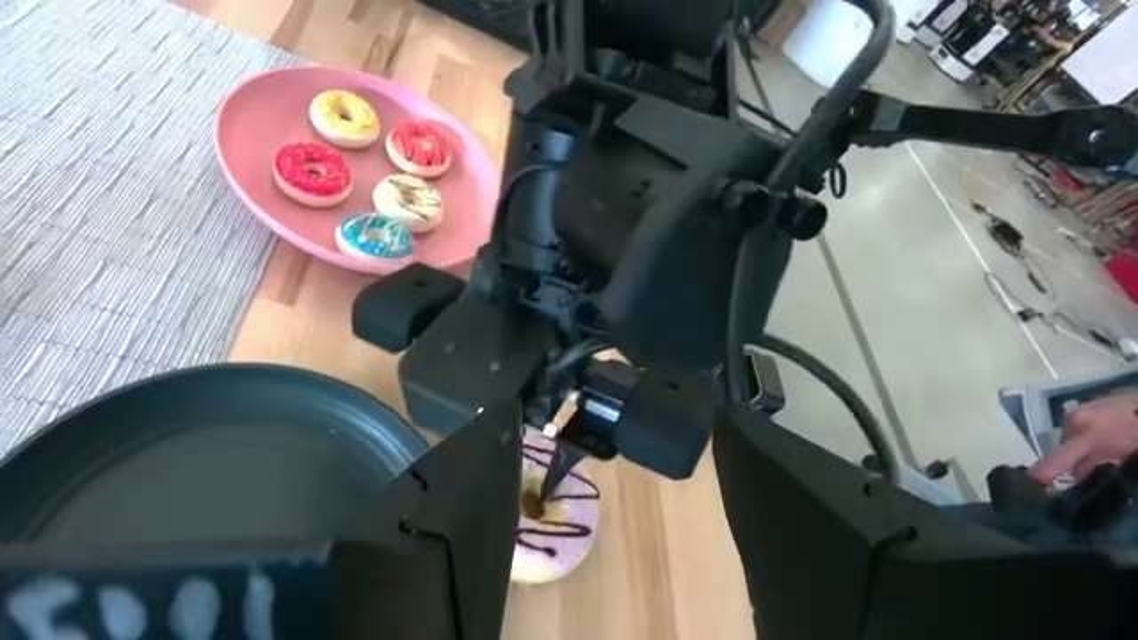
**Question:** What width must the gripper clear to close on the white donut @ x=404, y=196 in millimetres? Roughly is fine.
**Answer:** It's about 50 mm across.

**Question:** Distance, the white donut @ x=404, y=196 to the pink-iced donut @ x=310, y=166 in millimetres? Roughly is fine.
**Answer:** The distance is about 63 mm.

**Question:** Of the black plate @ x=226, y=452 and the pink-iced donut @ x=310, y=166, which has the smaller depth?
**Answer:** The black plate, it seems.

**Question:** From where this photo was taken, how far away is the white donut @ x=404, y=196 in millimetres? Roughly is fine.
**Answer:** Close to 407 mm.

